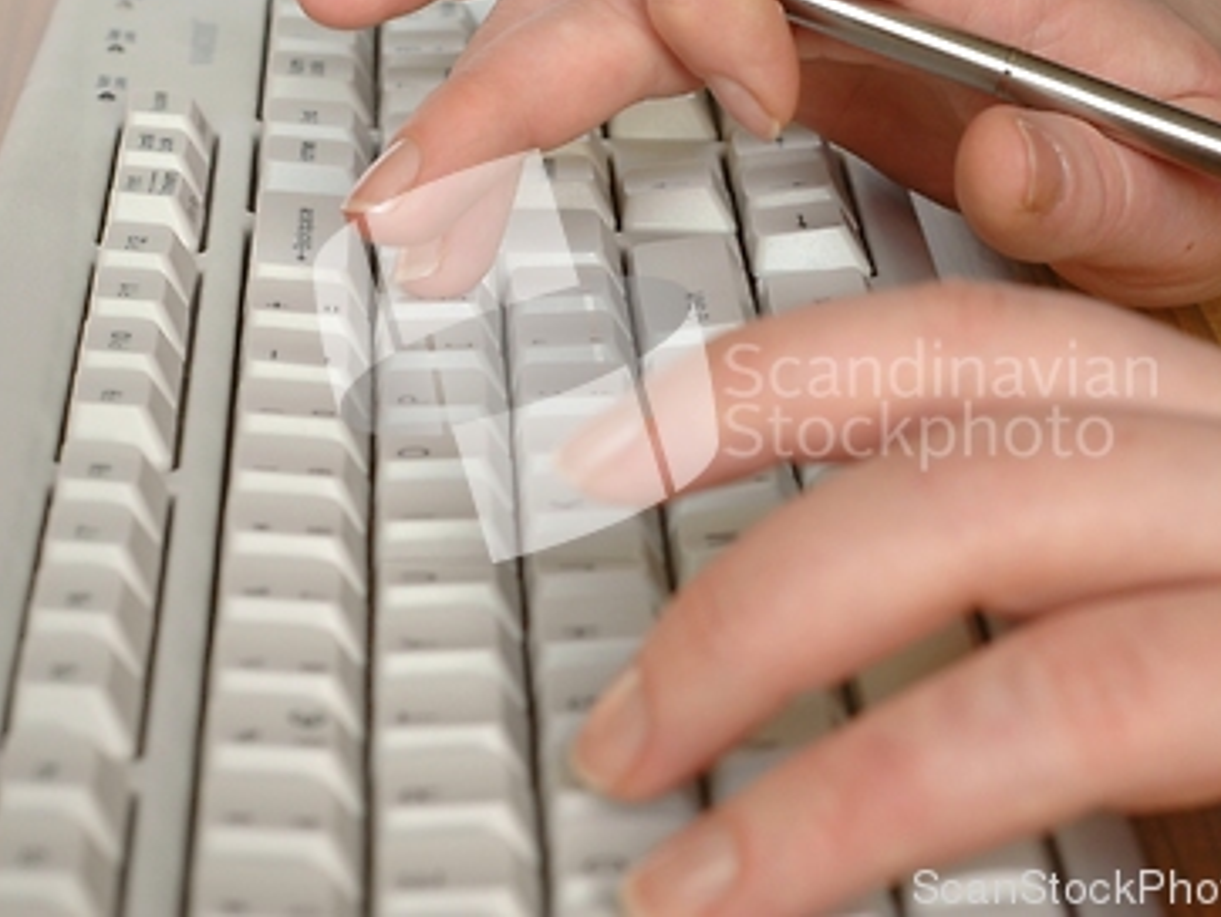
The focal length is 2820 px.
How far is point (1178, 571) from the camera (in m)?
0.322
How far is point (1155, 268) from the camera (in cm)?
42.2
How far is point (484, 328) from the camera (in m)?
0.378
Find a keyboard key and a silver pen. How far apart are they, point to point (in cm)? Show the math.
Keyboard key: pixel (79, 689), depth: about 32.3 cm
Silver pen: pixel (969, 58), depth: about 40.0 cm
Offset in the image plane: about 13.5 cm
Depth offset = 40.0 - 32.3 = 7.7 cm
Distance = sqrt(offset in the image plane^2 + depth offset^2) = sqrt(13.5^2 + 7.7^2) = 15.5 cm
